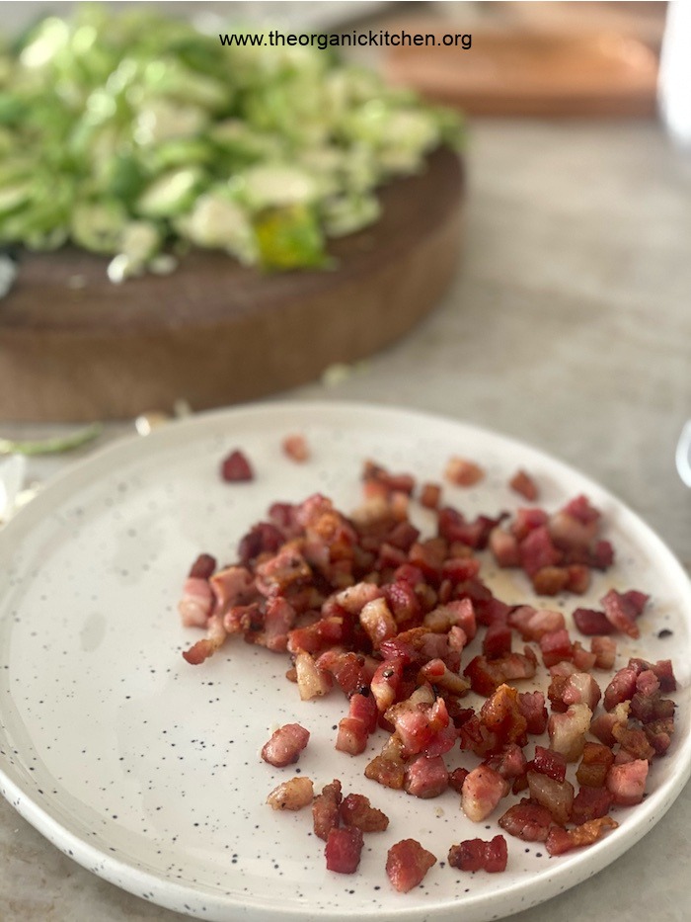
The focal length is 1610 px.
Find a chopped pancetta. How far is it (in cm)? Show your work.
Pixel: (577, 835)
Edge pixels: (545, 846), (617, 822)
Span in the image = √((617 - 545)² + (846 - 822)²) = 76 px
Actual span ≈ 2.1 cm
Distance = focal length · actual span / span in the image = 1610 · 2.1 / 76 = 44.5 cm
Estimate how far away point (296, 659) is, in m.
0.50
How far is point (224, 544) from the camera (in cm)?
56.2
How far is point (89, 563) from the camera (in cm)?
54.7
